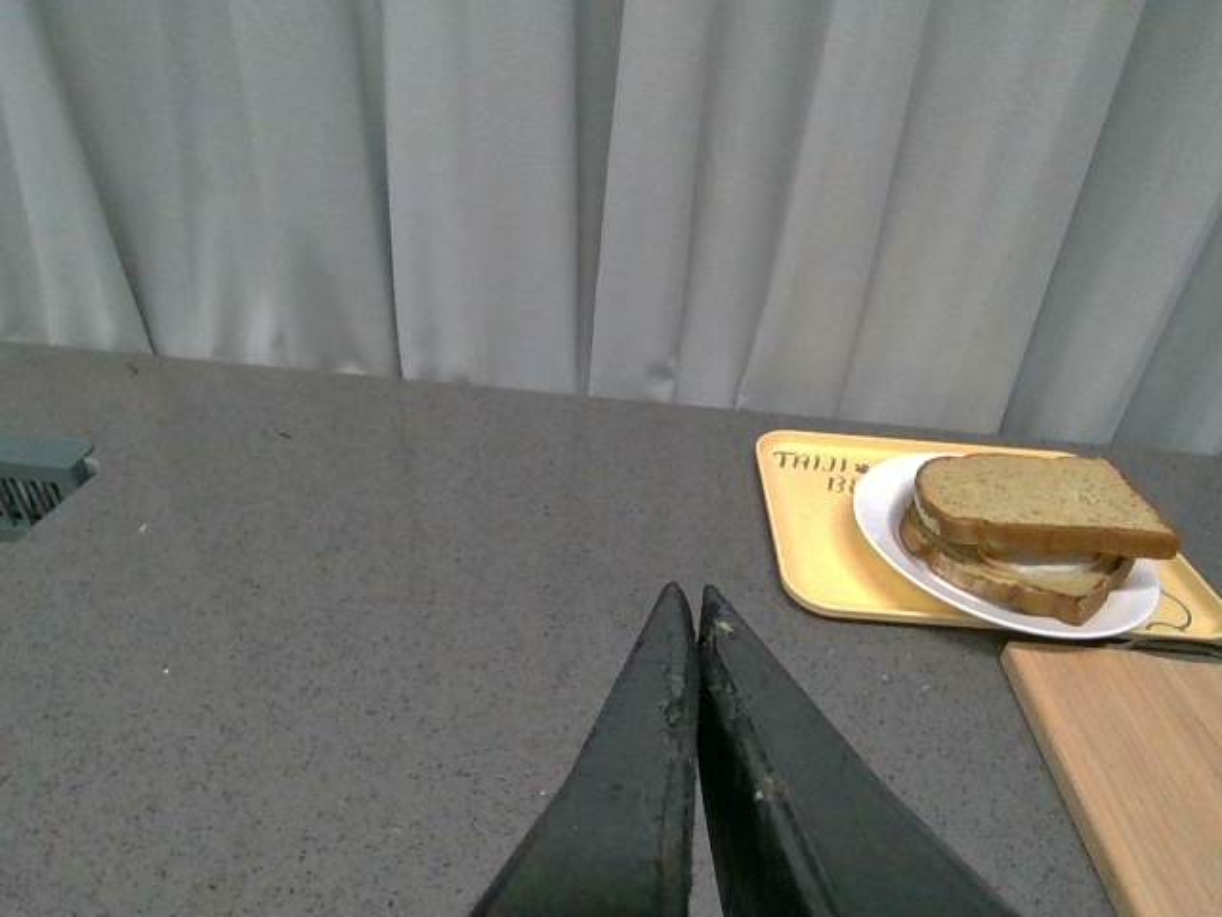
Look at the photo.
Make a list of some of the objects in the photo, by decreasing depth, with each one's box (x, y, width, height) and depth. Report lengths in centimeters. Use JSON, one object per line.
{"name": "gray curtain", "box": [0, 0, 1222, 453], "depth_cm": 62.2}
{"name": "white plate", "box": [853, 453, 306, 187], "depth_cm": 58.5}
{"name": "yellow tray", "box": [756, 430, 466, 210], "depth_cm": 55.0}
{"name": "bread sandwich", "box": [899, 453, 281, 172], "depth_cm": 48.2}
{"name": "wooden cutting board", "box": [1002, 642, 220, 275], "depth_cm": 42.1}

